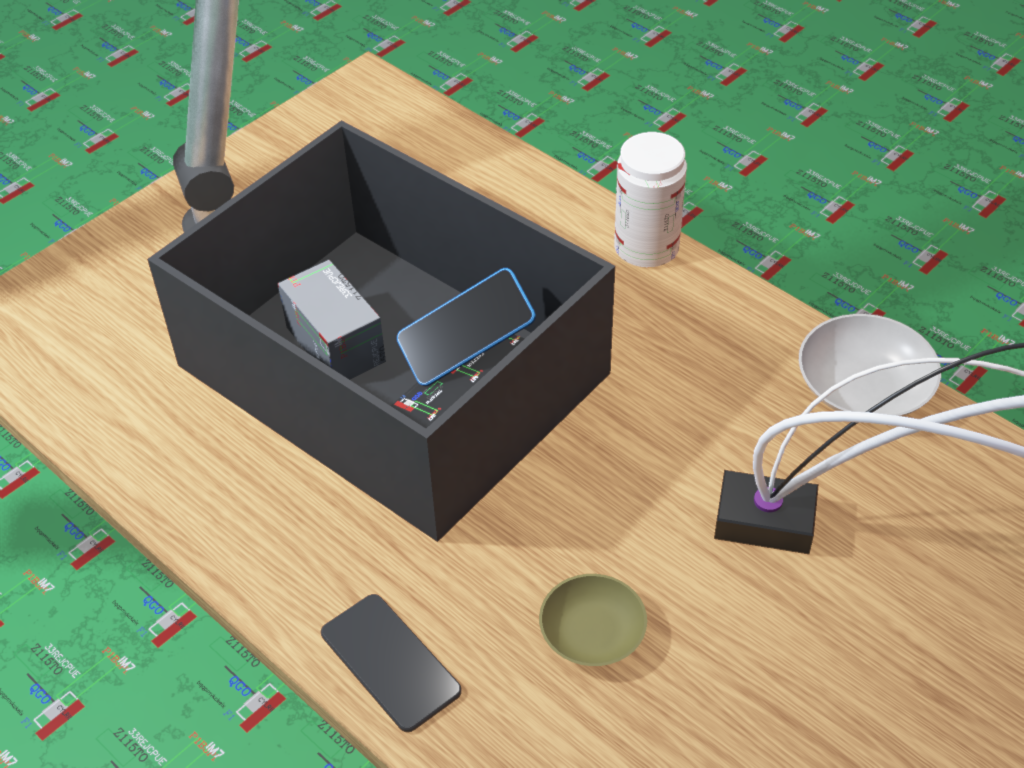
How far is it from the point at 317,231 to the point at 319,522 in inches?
15.86

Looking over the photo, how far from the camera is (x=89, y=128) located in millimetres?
3094

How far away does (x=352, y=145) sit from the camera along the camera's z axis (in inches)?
66.73

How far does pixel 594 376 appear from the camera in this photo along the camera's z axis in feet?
5.298

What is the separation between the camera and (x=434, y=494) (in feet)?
4.719

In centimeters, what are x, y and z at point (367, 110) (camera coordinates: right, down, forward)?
(-19.8, -37.5, 197.8)

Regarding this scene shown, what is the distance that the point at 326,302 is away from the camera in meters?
1.624

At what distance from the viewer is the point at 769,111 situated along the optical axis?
10.116ft

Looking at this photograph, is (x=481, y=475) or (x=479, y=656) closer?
(x=479, y=656)

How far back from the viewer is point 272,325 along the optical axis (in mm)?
1705

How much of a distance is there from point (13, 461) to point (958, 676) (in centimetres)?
170.5

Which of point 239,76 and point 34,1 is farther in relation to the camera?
point 34,1

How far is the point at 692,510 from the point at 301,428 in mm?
425

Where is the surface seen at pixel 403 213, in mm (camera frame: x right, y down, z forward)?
(-129, -202, 1712)

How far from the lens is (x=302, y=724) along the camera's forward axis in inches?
84.35

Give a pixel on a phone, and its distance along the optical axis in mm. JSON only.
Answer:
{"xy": [391, 662], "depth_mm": 1394}

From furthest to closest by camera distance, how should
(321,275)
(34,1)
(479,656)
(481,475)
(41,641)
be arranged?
1. (34,1)
2. (41,641)
3. (321,275)
4. (481,475)
5. (479,656)

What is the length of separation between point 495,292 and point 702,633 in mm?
432
